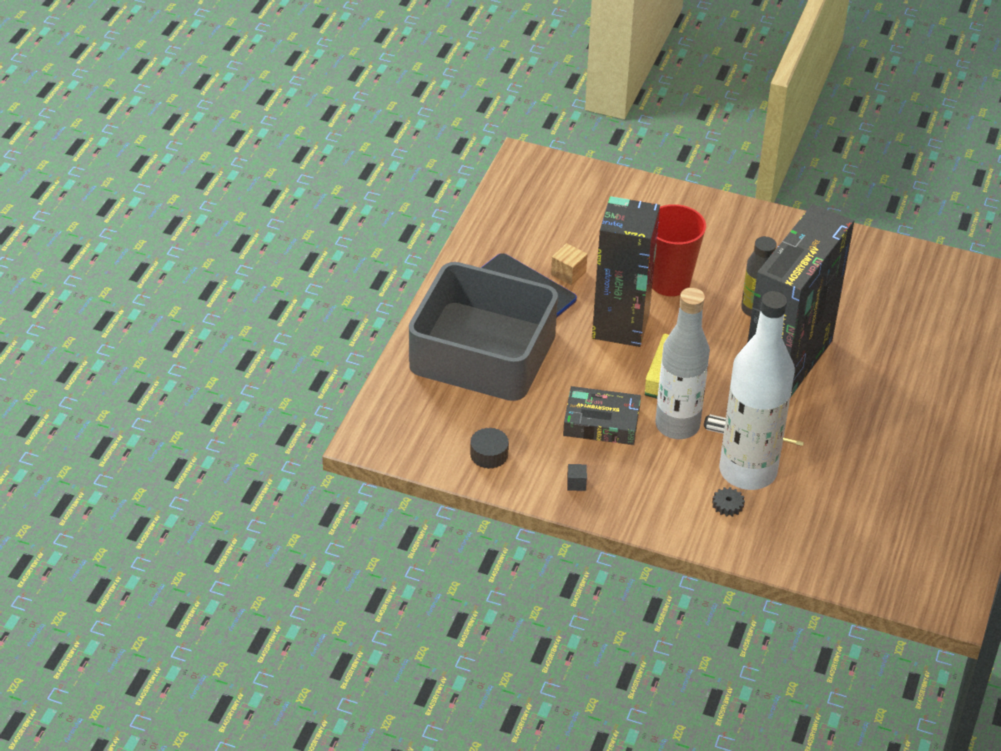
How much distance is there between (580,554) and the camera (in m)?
3.903

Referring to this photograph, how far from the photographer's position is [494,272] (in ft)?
9.718

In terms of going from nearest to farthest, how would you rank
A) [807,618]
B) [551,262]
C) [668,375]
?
[668,375] → [551,262] → [807,618]

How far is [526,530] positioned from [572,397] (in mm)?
1110

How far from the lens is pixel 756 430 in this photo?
8.896ft

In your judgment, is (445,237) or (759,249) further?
(445,237)

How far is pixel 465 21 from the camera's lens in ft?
16.539

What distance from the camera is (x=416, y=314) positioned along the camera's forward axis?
9.515 ft

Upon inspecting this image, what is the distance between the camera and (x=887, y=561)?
8.890ft

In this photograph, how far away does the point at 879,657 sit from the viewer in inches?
147.71

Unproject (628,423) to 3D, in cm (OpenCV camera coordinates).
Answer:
(16.8, 6.3, 283.0)

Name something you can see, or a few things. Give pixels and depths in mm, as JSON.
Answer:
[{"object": "cup", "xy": [676, 249], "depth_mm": 2966}, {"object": "bottle", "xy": [683, 370], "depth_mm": 2760}]

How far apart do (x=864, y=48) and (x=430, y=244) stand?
1.214 m

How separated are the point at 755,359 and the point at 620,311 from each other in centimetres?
32.8

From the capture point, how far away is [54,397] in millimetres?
4151

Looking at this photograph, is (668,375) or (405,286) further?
(405,286)

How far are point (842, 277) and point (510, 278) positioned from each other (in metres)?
0.449

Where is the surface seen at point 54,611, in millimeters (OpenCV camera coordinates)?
(-782, 413, 3785)
